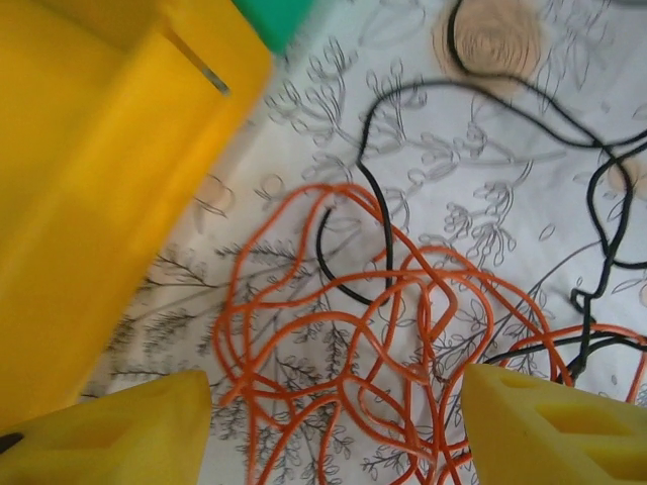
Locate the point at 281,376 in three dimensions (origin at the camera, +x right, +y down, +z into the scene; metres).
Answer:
(-0.014, 0.042, 0.123)

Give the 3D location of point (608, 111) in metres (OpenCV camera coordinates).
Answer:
(0.098, -0.046, 0.136)

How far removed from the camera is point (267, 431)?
0.397 feet

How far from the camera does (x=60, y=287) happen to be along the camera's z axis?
0.082m

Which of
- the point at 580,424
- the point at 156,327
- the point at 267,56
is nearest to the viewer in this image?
the point at 580,424

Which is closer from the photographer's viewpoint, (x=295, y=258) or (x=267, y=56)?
(x=267, y=56)

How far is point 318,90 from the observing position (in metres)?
0.130

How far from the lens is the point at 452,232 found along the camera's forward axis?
13.0 centimetres

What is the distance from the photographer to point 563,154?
0.134 m

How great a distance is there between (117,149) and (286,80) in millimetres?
66

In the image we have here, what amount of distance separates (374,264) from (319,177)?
3.3cm

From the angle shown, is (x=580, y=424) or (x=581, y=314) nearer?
(x=580, y=424)

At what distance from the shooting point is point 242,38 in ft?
0.296

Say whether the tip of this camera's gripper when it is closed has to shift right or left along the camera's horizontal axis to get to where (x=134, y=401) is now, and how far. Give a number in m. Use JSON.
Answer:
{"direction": "left", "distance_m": 0.039}

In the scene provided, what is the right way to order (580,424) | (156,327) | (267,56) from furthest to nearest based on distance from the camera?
1. (156,327)
2. (267,56)
3. (580,424)

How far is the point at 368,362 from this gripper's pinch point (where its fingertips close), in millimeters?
33

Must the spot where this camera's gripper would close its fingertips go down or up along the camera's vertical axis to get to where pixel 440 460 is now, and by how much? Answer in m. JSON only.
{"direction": "down", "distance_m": 0.035}

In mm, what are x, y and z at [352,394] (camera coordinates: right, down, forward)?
(8, 48, 124)

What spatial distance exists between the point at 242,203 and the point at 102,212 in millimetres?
47

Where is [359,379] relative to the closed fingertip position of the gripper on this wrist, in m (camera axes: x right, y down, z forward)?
(0.008, 0.008, 0.029)

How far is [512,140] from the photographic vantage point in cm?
13.3

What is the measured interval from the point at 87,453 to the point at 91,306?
0.119ft

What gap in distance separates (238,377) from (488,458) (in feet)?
0.243

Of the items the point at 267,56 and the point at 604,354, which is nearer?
the point at 267,56

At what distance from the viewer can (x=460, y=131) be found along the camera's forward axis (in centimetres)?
13.2

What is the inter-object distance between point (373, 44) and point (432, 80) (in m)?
0.023

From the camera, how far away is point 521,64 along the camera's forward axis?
0.136 metres
